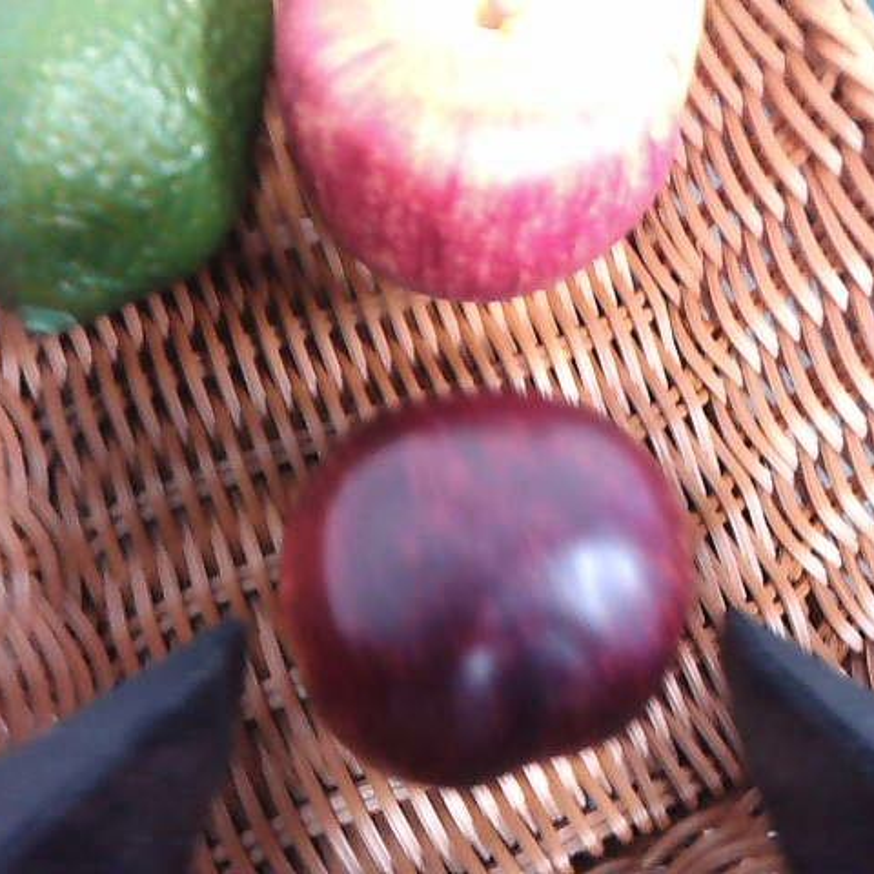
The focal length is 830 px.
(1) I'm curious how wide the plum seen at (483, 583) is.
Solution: approximately 57 mm
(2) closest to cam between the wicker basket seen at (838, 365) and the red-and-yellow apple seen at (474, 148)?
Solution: the red-and-yellow apple
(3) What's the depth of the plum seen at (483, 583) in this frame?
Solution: approximately 102 mm
